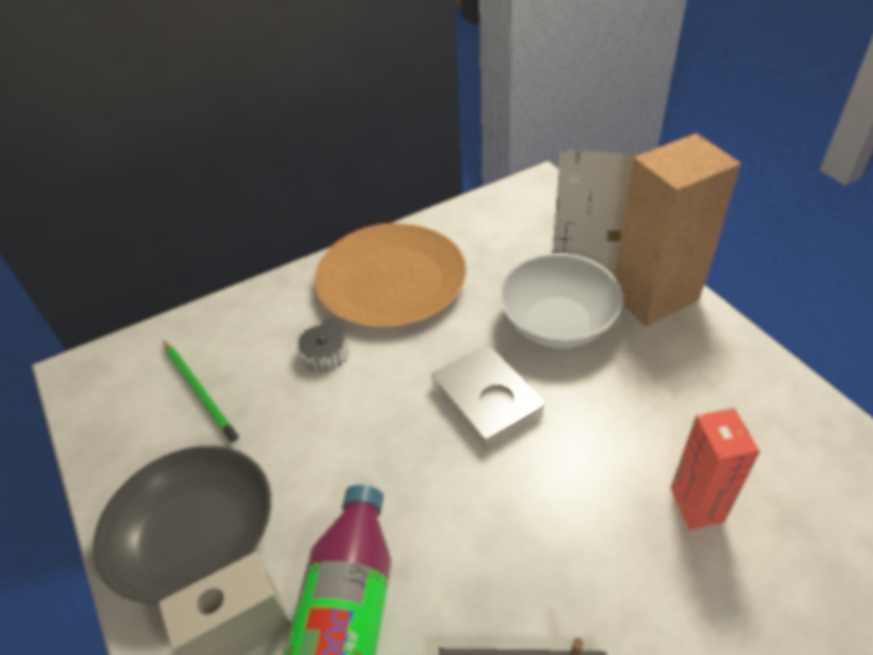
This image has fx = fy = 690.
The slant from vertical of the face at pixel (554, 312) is 90°.
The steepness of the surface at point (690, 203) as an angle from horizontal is 90°.
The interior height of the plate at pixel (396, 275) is 0.5 inches.
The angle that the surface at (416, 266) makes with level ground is 0°.
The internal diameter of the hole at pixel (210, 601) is 0.7 inches.
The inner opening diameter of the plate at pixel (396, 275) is 5.9 inches.
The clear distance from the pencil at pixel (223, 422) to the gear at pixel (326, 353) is 3.2 inches.
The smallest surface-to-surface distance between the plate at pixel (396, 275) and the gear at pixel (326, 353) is 0.5 inches.
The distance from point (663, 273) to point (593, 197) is 4.5 inches.
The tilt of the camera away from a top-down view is 43°.
